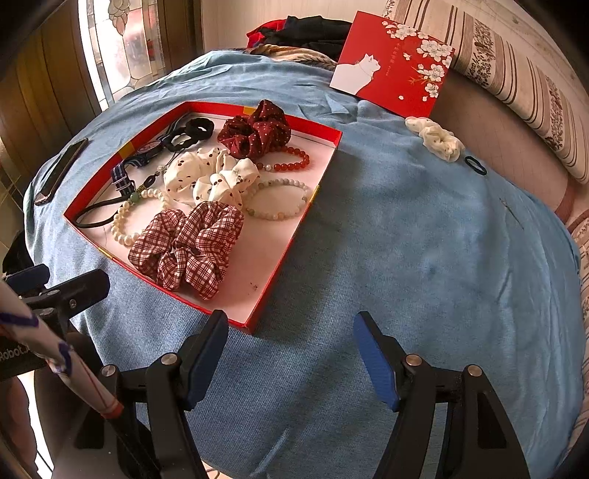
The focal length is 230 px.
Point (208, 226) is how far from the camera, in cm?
16 cm.
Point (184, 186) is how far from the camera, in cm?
18 cm.
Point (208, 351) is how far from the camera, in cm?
8 cm.
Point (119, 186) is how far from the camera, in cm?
19 cm.
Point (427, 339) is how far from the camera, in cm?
16 cm.
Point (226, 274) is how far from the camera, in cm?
18 cm.
